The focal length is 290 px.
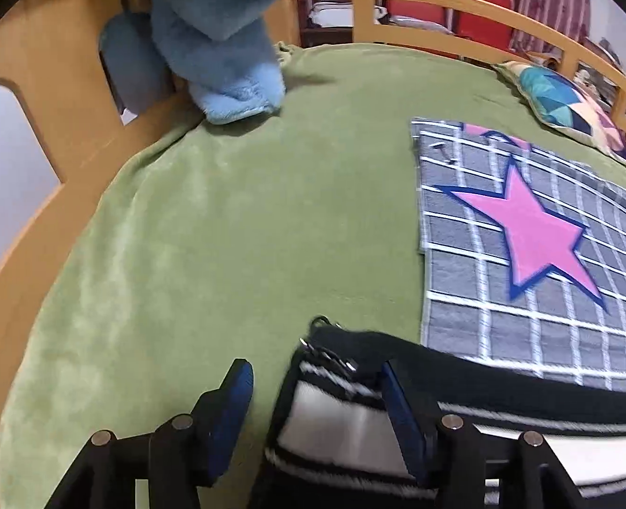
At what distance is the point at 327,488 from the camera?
8.4 centimetres

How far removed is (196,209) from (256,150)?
10.6 cm

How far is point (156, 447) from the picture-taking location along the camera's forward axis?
5.5 cm

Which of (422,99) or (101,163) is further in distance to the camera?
(422,99)

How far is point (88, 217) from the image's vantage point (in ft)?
0.809

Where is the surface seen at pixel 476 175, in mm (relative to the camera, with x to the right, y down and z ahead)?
(165, -86, 255)

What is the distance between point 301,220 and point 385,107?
28.2 cm

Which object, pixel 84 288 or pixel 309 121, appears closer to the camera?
pixel 84 288

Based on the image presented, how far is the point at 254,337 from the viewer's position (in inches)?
6.44

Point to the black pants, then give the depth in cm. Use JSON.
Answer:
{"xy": [533, 398], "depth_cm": 10.0}

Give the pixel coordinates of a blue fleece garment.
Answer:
(223, 36)

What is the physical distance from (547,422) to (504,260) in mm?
126

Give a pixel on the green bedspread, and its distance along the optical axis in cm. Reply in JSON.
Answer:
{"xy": [227, 229], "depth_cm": 22.5}

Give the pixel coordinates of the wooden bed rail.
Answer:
[39,120]

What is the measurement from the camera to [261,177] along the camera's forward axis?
0.270m

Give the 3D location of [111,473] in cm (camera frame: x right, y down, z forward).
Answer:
(-5.2, 5.3, 4.4)

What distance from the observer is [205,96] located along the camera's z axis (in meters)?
0.330

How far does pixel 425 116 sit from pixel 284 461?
0.438 metres

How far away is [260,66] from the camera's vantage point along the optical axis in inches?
13.68

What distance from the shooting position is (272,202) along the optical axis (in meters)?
0.244

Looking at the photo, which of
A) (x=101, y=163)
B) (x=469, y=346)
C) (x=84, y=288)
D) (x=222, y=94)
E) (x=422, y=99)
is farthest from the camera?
(x=422, y=99)
